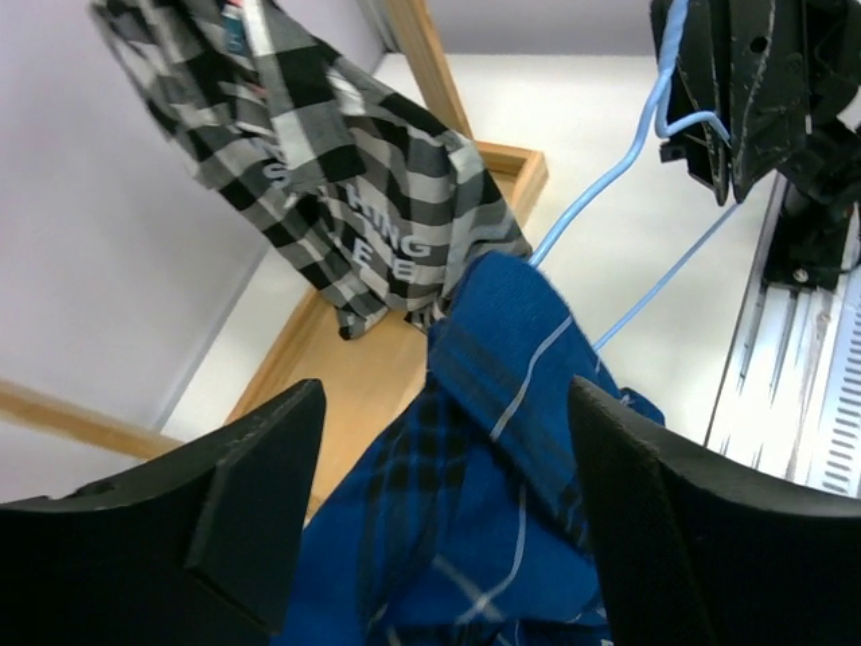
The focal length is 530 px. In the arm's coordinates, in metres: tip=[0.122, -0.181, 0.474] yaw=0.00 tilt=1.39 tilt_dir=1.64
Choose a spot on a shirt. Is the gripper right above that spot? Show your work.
Shirt: pixel (371, 195)
Spot straight below the gripper: (598, 550)
Gap right in the picture ≈ -0.143 m
Gap up in the picture ≈ 0.289 m
Picture right, in the arm's axes = (cos(yaw), sin(yaw)) = (cos(0.00), sin(0.00)) = (1.000, 0.000)
Picture up, in the arm's axes = (-sin(yaw), cos(yaw)) = (0.000, 1.000)
Move = gap right × picture right + gap up × picture up = -0.143 × (1.000, 0.000) + 0.289 × (0.000, 1.000) = (-0.143, 0.289) m
New position = tip + move = (0.122, -0.181) + (-0.143, 0.289) = (-0.021, 0.108) m
Length of the move = √((-0.143)² + 0.289²) = 0.322 m
Lined up (within 0.02 m)? 0.322 ≥ 0.02, so no
